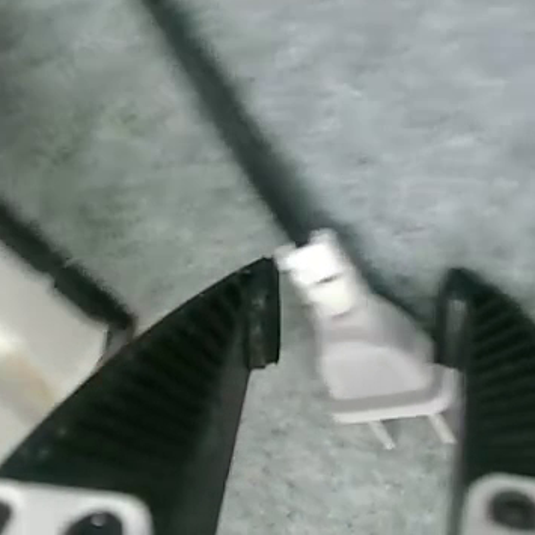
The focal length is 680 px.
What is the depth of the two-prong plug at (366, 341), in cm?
12.4
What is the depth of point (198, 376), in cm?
9.7
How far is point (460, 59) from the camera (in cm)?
9.2
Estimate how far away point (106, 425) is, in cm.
8.6
